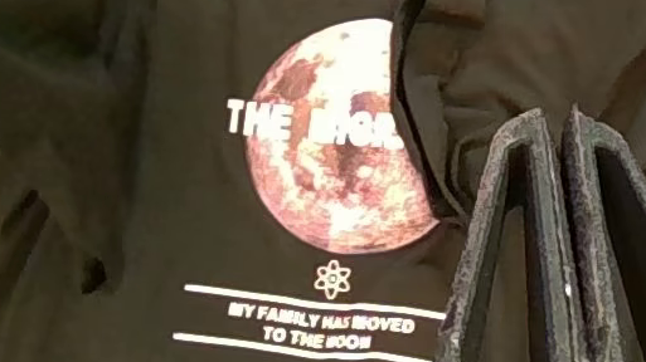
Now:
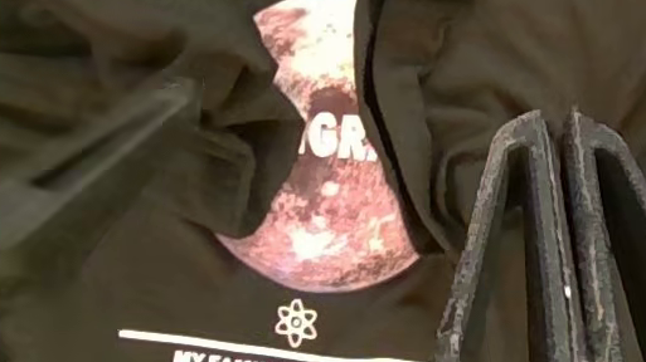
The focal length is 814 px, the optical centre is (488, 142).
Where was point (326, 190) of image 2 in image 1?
[361, 173]
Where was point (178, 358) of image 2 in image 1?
[232, 309]
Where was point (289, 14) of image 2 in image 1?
[336, 36]
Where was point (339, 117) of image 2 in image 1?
[374, 115]
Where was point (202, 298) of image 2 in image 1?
[253, 260]
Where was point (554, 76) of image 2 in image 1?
[543, 86]
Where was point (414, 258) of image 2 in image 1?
[433, 224]
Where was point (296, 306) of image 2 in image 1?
[333, 265]
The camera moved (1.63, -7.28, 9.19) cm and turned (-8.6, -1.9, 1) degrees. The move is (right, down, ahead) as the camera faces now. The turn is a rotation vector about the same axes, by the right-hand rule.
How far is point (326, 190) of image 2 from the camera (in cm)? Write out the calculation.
Same point in image 1: (361, 173)
Lens distortion: small
Without the rotation = (361, 173) rotated by (8.6, 1.9, -1) degrees = (387, 53)
Disparity in y = 53 - 190 = -137 px
Pixels from centre = 53 - 142 = -89 px
Depth = (focal length * move down - pixels from centre * move ahead) / disparity = (814 * (-7.28) - (-89) * 9.19) / (-137) = (-5925.92 - (-817.91)) / (-137) = -5108.01 / (-137) = 37.3 cm
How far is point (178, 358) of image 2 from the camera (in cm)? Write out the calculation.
Same point in image 1: (232, 309)
Lens distortion: small
Without the rotation = (232, 309) rotated by (8.6, 1.9, -1) degrees = (268, 188)
Disparity in y = 188 - 358 = -170 px
Pixels from centre = 188 - 142 = 46 px
Depth = (focal length * move down - pixels from centre * move ahead) / disparity = (814 * (-7.28) - 46 * 9.19) / (-170) = (-5925.92 - 422.74) / (-170) = -6348.66 / (-170) = 37.3 cm
